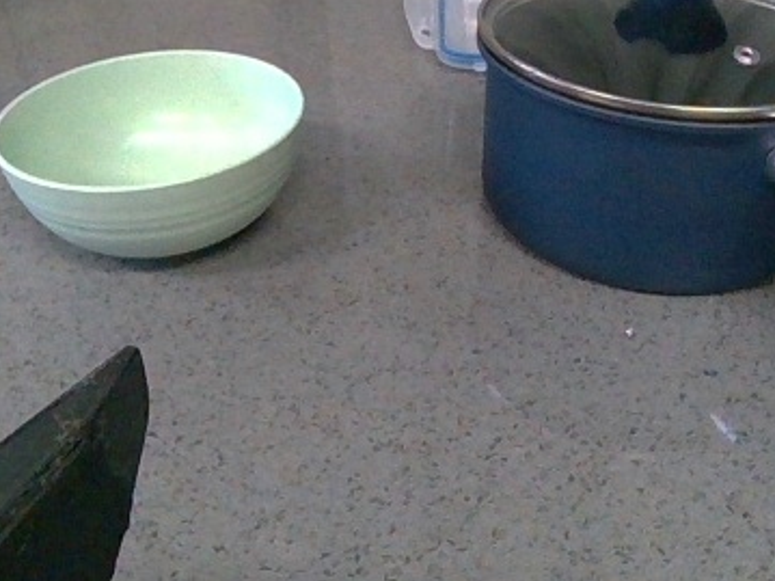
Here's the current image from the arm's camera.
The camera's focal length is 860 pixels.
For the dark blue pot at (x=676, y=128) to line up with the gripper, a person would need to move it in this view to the left.
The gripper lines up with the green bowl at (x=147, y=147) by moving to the left.
